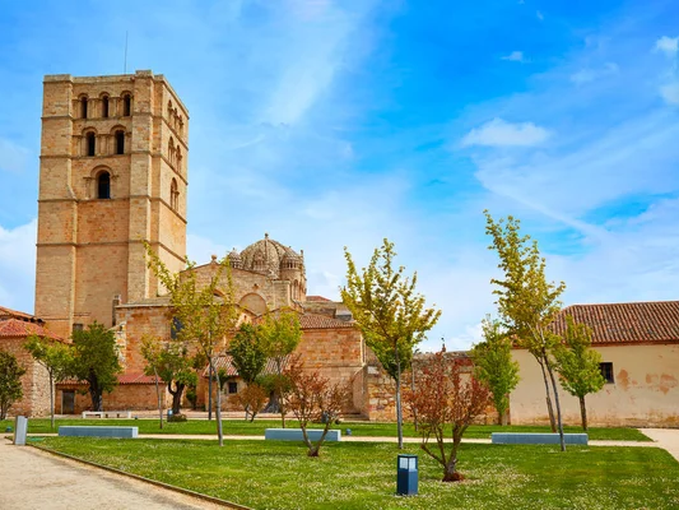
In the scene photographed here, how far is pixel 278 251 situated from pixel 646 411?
4458cm

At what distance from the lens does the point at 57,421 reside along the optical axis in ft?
108

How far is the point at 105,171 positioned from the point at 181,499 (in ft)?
166

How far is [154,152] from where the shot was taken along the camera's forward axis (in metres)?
57.9

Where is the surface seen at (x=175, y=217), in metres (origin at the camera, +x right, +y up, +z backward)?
(-13.97, 3.19, -61.78)

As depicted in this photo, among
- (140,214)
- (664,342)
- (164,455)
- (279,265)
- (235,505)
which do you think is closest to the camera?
(235,505)

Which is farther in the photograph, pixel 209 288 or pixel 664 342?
pixel 664 342

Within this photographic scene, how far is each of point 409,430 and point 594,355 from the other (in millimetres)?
8742

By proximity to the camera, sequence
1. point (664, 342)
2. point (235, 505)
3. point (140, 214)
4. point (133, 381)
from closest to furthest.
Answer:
point (235, 505) < point (664, 342) < point (133, 381) < point (140, 214)

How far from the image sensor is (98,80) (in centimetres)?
5958

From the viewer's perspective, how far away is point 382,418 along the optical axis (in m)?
35.0

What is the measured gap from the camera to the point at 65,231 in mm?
56833

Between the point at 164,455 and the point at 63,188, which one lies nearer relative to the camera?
the point at 164,455

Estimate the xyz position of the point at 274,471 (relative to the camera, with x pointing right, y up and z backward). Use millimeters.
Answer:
(-1302, -4322, -14588)

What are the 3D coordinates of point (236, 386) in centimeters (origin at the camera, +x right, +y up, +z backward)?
(-634, -810, -4473)

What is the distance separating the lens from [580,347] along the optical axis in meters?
29.7

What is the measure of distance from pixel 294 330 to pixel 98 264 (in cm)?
2420

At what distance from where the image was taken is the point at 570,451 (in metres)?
18.3

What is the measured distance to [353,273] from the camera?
20.6 meters

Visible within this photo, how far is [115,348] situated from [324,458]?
3449cm

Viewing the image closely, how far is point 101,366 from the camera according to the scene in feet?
134

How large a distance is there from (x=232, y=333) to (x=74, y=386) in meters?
10.2

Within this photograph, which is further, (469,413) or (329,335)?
(329,335)
